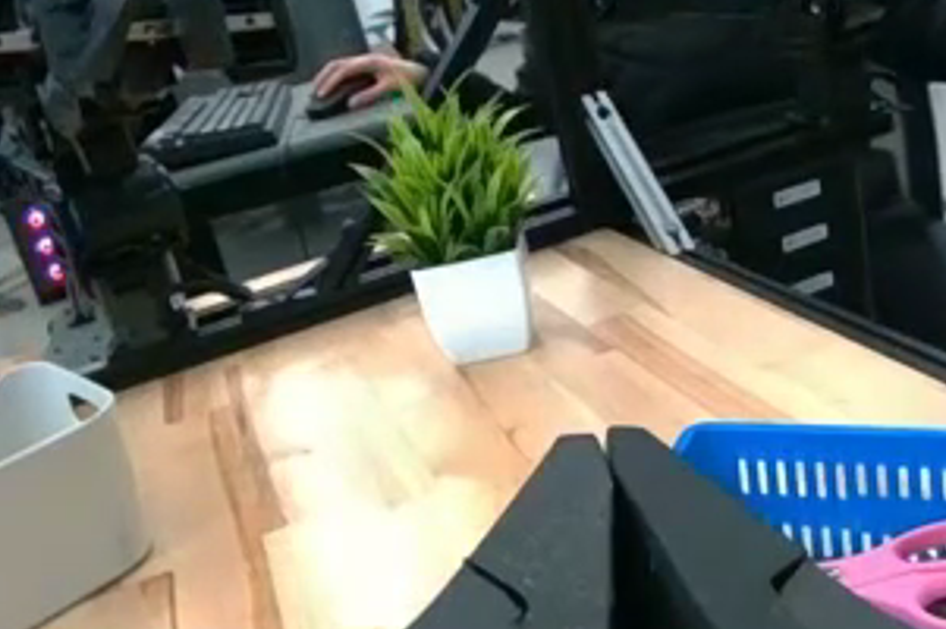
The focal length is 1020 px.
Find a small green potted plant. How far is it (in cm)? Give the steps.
Pixel: (447, 187)
Edges: (444, 102), (444, 350)
Size in the image = 350 − 102 = 248 px
True size ≈ 14.8 cm
Depth = focal length × true size / size in the image = 1020 × 14.8 / 248 = 60.9 cm
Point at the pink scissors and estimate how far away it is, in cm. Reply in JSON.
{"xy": [944, 567], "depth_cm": 29.7}
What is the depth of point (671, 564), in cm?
7.5
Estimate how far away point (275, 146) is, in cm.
125.0
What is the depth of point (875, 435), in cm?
34.8
